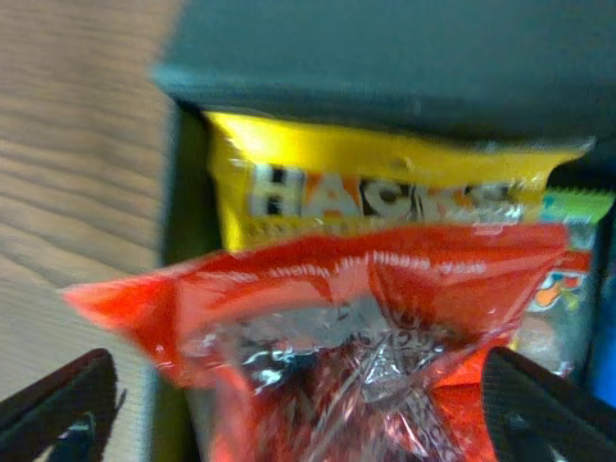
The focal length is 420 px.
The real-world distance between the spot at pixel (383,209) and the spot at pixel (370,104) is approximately 35 mm.
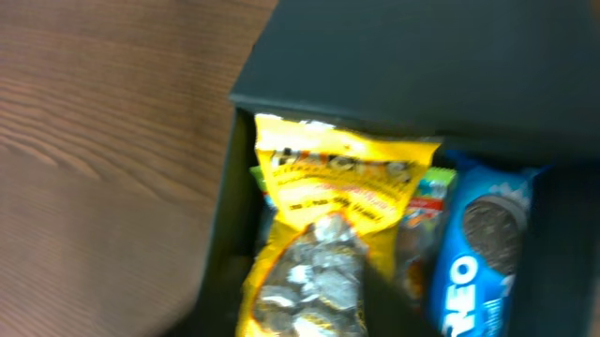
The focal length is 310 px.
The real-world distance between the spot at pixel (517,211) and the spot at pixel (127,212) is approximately 317 mm.
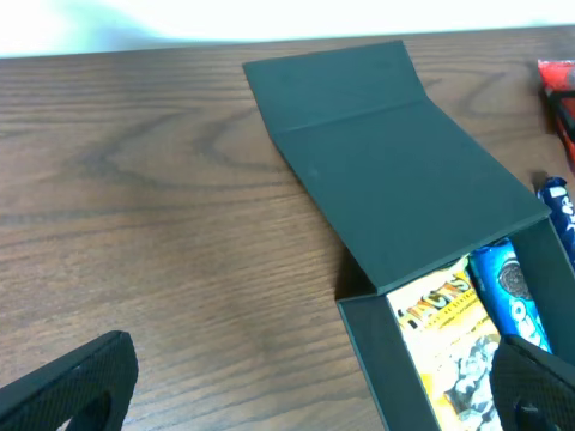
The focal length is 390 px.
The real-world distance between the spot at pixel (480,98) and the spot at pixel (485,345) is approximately 296 mm.
